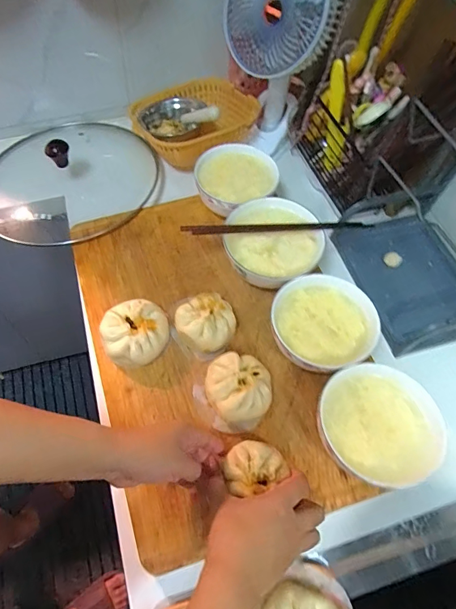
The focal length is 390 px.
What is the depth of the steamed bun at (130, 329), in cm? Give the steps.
Edges: (99, 332), (170, 332)
Actual size ≈ 9.5 cm
Size in pixels = 170 - 99 = 71 px
Depth = focal length * actual size / size in pixels = 390 * 9.5 / 71 = 52.2 cm
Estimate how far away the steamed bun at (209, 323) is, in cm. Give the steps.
Edges: (174, 323), (237, 323)
Actual size ≈ 8.4 cm
Size in pixels = 237 - 174 = 63 px
Depth = focal length * actual size / size in pixels = 390 * 8.4 / 63 = 52.0 cm
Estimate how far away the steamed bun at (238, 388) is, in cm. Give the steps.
Edges: (234, 351), (234, 424)
Actual size ≈ 9.0 cm
Size in pixels = 424 - 351 = 73 px
Depth = focal length * actual size / size in pixels = 390 * 9.0 / 73 = 48.1 cm
